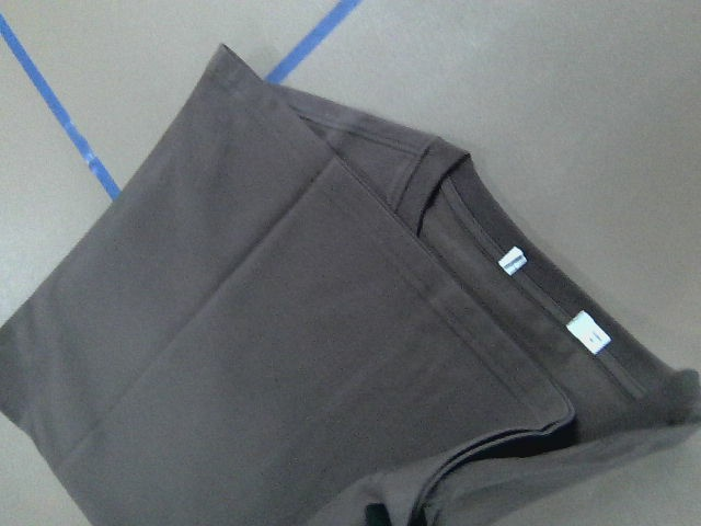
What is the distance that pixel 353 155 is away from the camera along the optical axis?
0.31 m

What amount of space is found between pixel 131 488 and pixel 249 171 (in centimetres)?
24.6

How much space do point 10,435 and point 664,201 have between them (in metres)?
0.49

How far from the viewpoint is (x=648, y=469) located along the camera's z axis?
27.0 centimetres

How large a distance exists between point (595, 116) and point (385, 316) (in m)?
0.16

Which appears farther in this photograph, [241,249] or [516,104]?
[241,249]

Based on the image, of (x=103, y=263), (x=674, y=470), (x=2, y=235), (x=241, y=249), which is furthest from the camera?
(x=2, y=235)

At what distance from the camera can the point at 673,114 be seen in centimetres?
26.3

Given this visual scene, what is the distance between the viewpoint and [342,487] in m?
0.32

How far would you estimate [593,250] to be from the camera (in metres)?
0.28

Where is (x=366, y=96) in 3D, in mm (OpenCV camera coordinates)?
(9, -101, 311)

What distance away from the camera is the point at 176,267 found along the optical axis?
351 millimetres

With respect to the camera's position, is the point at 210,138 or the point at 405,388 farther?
the point at 210,138

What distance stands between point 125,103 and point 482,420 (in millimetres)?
321

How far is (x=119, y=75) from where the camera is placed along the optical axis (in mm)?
364

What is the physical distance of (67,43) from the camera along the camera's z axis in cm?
37.7

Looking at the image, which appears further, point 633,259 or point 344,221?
point 344,221

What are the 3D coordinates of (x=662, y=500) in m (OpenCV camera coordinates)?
(0.165, 0.127, 0.268)

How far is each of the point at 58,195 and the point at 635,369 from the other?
405mm

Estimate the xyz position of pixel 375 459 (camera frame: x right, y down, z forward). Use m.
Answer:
(0.014, 0.122, 0.311)

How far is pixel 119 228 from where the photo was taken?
1.199ft

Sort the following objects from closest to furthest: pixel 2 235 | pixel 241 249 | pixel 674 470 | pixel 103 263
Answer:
pixel 674 470
pixel 241 249
pixel 103 263
pixel 2 235

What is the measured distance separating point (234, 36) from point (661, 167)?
26.9 cm
